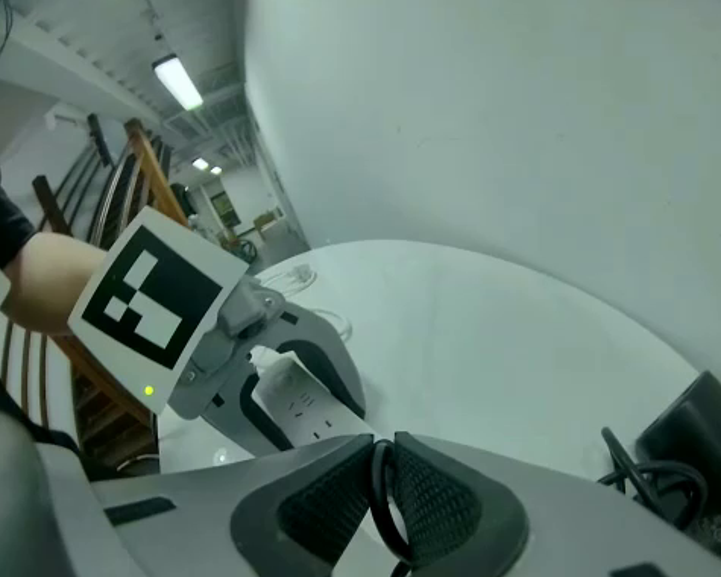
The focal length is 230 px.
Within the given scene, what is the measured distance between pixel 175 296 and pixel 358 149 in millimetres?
664

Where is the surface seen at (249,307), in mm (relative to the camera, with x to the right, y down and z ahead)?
(-63, 10, 125)

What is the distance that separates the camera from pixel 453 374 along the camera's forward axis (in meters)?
0.194

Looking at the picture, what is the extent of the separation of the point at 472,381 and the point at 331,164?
0.942 m

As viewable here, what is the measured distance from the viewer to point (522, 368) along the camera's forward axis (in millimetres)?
172

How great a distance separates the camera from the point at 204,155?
3703 millimetres

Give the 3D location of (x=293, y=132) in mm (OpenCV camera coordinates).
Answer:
(-383, -878, 1184)

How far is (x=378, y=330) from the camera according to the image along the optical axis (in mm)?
280

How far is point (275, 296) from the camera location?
15.9 centimetres

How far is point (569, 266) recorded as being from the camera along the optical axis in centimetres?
22.4

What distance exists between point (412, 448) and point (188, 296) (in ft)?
0.410

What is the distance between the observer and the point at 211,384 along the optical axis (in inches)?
4.76

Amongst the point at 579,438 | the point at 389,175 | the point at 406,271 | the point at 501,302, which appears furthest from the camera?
the point at 389,175

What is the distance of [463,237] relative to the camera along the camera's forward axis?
40.2 centimetres

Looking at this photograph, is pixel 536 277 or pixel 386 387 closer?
pixel 386 387

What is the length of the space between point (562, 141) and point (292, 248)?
3.507m

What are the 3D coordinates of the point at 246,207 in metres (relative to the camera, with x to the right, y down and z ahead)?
(-2.233, -1.624, 4.296)

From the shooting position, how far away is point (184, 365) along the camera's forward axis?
9.7 cm

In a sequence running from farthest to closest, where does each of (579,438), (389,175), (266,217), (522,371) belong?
(266,217), (389,175), (522,371), (579,438)

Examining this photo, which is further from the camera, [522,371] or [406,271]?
[406,271]

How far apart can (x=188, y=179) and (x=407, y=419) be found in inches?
224.89

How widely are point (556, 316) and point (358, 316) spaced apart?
0.817 ft

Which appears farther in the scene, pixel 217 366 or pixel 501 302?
pixel 501 302
